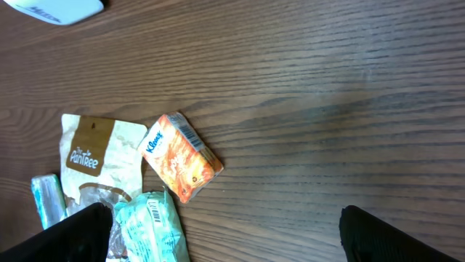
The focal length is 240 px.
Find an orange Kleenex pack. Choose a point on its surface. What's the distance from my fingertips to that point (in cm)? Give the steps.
Where the fingertips would meet: at (229, 216), depth ≈ 9.5 cm
Orange Kleenex pack: at (182, 156), depth ≈ 21.4 cm
Ahead = object depth − fingertip depth = 21.4 − 9.5 = 11.9 cm
Right of the fingertips ≈ -4.3 cm
Down from the fingertips ≈ -1.1 cm
Total distance = √(ahead² + right² + down²) = √(11.9² + (-4.3)² + (-1.1)²) = 12.7 cm
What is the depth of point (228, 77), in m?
0.213
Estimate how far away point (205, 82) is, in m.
0.224
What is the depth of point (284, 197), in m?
0.210
